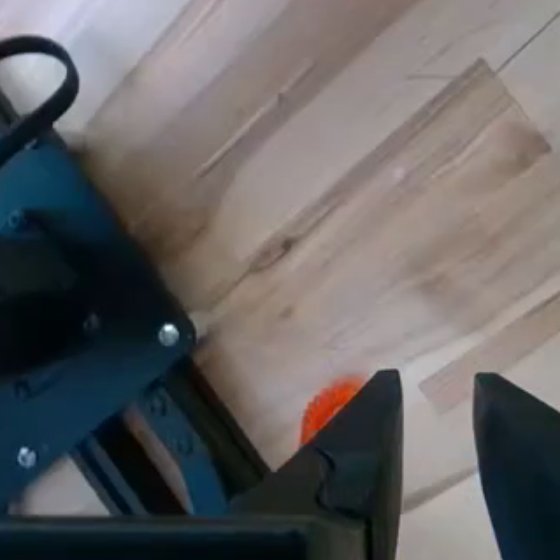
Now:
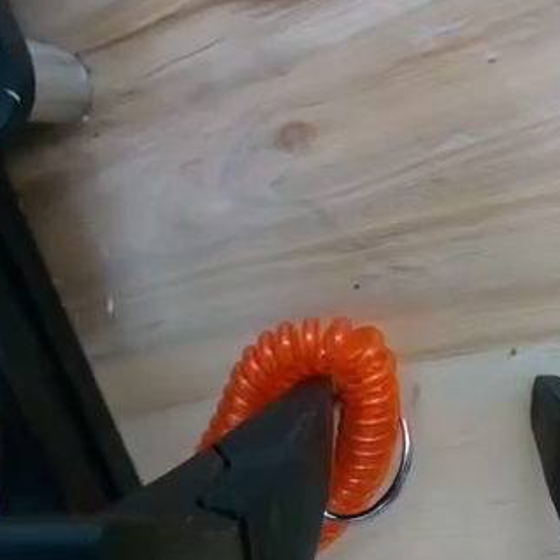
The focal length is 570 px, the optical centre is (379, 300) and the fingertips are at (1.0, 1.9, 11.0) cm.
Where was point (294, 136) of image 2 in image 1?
[287, 312]
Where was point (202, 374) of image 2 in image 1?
[287, 420]
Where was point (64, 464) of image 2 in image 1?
[240, 468]
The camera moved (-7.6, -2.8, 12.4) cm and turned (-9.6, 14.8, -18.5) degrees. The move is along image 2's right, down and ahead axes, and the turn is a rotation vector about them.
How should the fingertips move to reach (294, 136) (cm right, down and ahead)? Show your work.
Match in image 1: (287, 312)
Lens distortion: small
Without the rotation = (287, 312) rotated by (9.6, -14.8, 18.5) degrees = (143, 156)
Disparity in x = 143 − 294 = -151 px
Pixels from centre = 143 − 379 = -236 px
Depth = (focal length × move right − pixels from centre × move ahead) / disparity = (570 × (-7.6) − (-236) × 12.4) / (-151) = (-4332 − (-2926.4)) / (-151) = -1405.6 / (-151) = 9.3 cm
Right of the camera = (x − centre x) × depth / focal length = (294 − 379) × 9.3 / 570 = -1.4 cm
Down from the camera = (y − centre y) × depth / focal length = (136 − 300) × 9.3 / 570 = -2.7 cm
Offset = (right, down, depth) − fingertips = (-1.4, -2.7, 9.3) − (1.0, 1.9, 11.0) = (-2.4, -4.6, -1.7) cm
Would the fingertips close on that exact spot? no
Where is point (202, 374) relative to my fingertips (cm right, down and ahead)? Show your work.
Match in image 1: (287, 420)
Lens distortion: small
Without the rotation = (287, 420) rotated by (9.6, -14.8, 18.5) degrees = (110, 268)
Disparity in y = 268 − 374 = -106 px
Pixels from centre = 268 − 300 = -32 px
Depth = (focal length × move down − pixels from centre × move ahead) / disparity = (570 × (-2.8) − (-32) × 12.4) / (-106) = (-1596 − (-396.8)) / (-106) = -1199.2 / (-106) = 11.3 cm
Right of the camera = (x − centre x) × depth / focal length = (202 − 379) × 11.3 / 570 = -3.5 cm
Down from the camera = (y − centre y) × depth / focal length = (374 − 300) × 11.3 / 570 = 1.5 cm
Offset = (right, down, depth) − fingertips = (-3.5, 1.5, 11.3) − (1.0, 1.9, 11.0) = (-4.5, -0.4, 0.3) cm
Would the fingertips close on that exact spot? maybe
